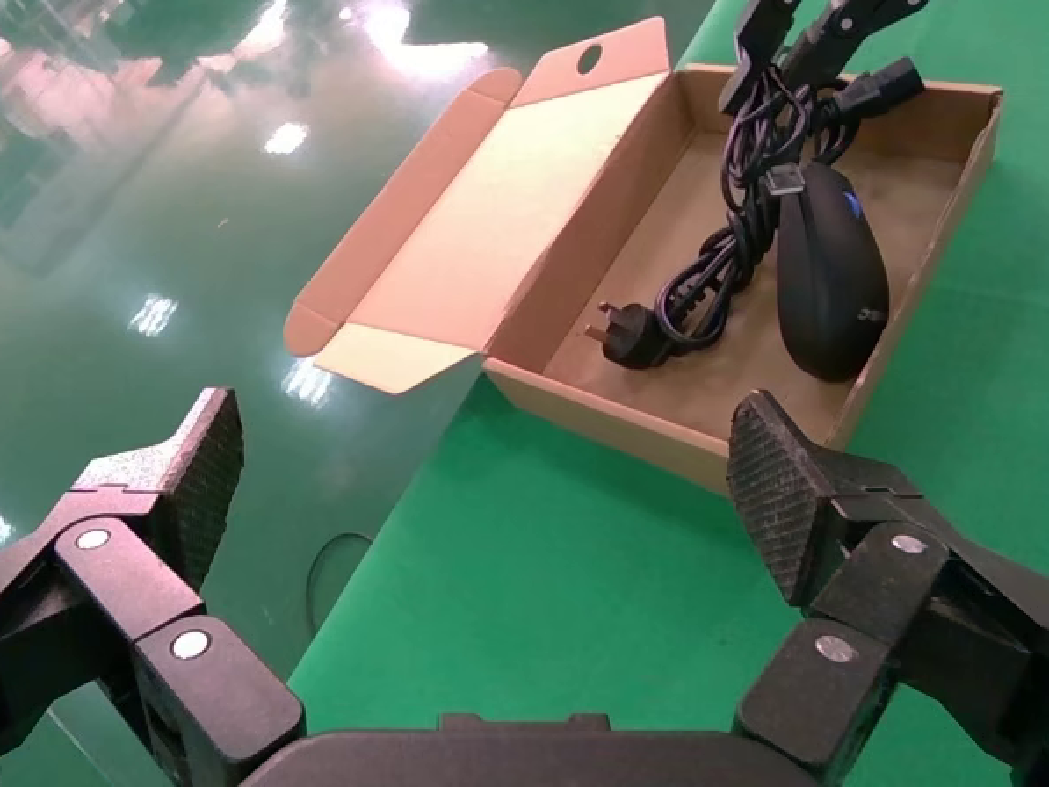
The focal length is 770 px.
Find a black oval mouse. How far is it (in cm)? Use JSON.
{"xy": [830, 269], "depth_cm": 33.6}
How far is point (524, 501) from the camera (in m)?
0.426
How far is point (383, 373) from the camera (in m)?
0.459
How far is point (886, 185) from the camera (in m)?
0.422
